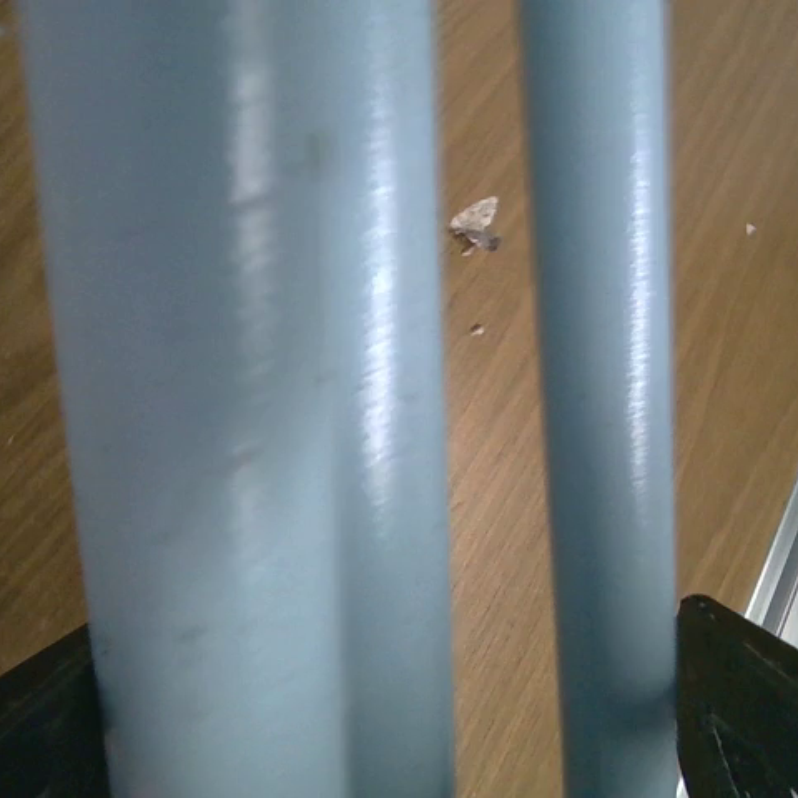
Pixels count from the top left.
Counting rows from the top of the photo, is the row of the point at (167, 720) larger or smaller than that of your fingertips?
Larger
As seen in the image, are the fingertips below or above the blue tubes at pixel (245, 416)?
Below
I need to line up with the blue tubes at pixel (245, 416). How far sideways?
Left: 17 millimeters
